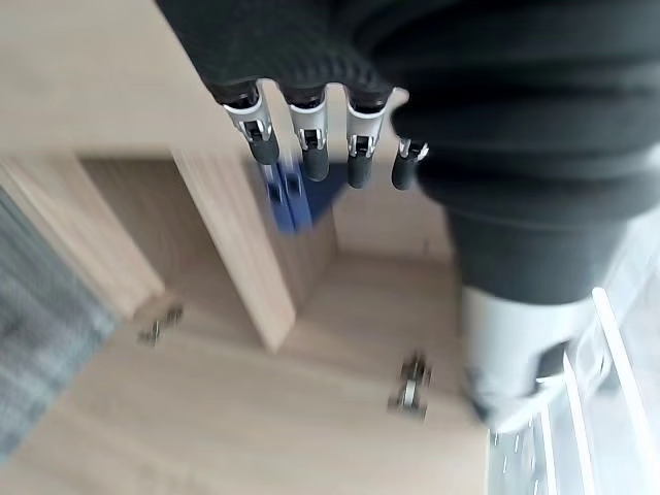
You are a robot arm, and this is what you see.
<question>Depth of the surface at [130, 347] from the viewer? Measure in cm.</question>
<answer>60.7 cm</answer>
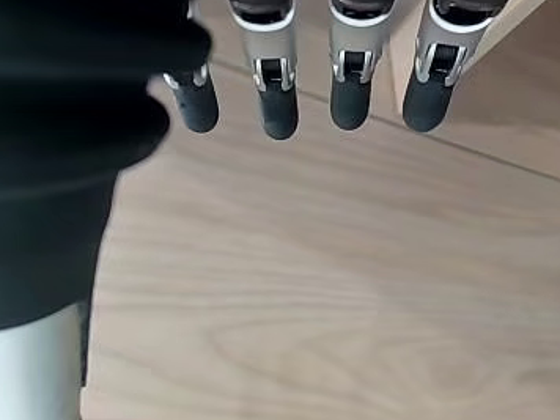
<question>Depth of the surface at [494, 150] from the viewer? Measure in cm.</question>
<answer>51.1 cm</answer>
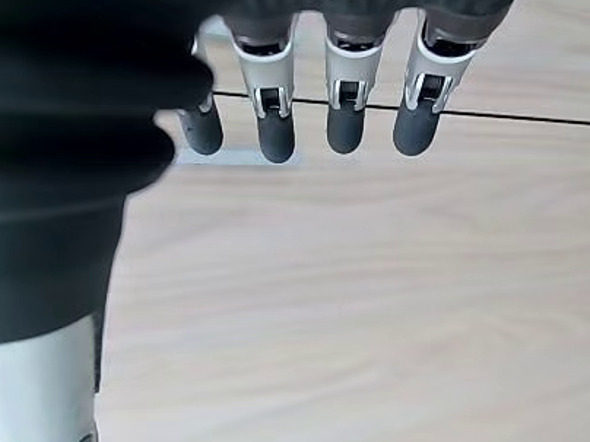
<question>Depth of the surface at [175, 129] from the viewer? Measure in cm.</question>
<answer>24.9 cm</answer>
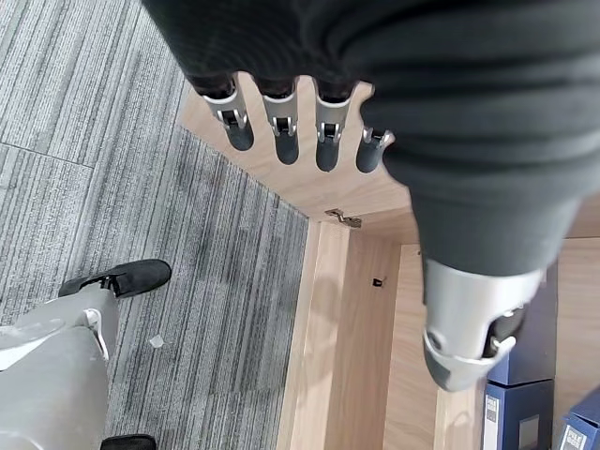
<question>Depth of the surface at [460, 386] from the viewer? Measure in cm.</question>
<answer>9.0 cm</answer>
